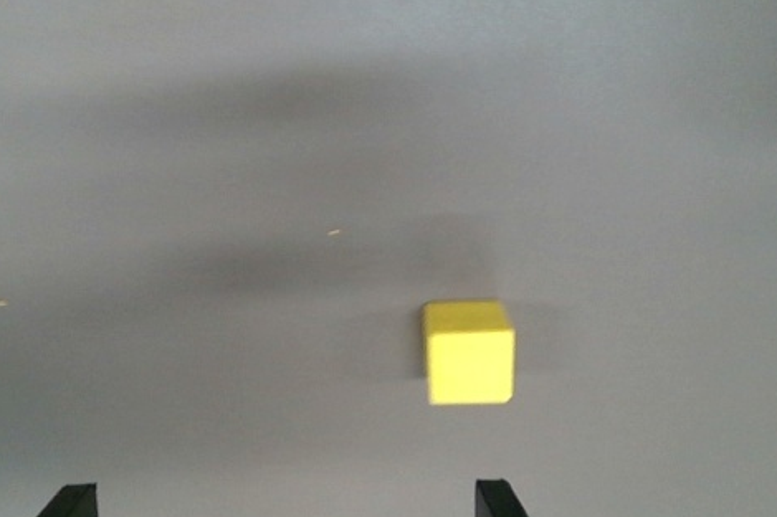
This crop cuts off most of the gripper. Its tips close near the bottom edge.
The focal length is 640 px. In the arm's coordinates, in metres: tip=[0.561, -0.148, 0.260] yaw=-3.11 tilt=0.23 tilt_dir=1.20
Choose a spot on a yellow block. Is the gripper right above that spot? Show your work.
Yellow block: at (470, 339)
Spot straight below the gripper: (346, 218)
Offset right in the image ≈ 0.077 m
Offset up in the image ≈ -0.063 m
Image right, in the arm's axes = (cos(yaw), sin(yaw)) = (cos(-3.11), sin(-3.11)) = (-1.000, -0.032)
Image up, in the arm's axes = (-sin(yaw), cos(yaw)) = (0.032, -1.000)
Move = offset right · image right + offset up · image up = 0.077 · (-1.000, -0.032) + (-0.063) · (0.032, -1.000) = (-0.079, 0.061) m
Target = tip + move = (0.561, -0.148) + (-0.079, 0.061) = (0.482, -0.087) m
Distance to move = √((-0.079)² + 0.061²) = 0.100 m
Lined up (within 0.02 m)? 0.100 ≥ 0.02, so no
